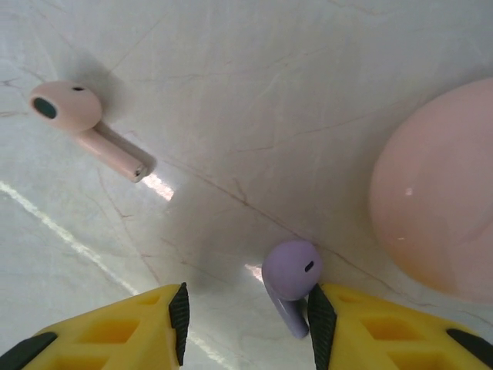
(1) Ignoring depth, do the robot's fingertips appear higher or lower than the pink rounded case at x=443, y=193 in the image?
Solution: Lower.
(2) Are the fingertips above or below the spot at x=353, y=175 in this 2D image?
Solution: Below.
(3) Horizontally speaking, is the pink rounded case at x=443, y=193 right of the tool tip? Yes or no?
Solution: Yes.
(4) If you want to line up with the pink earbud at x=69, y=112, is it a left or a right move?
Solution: left
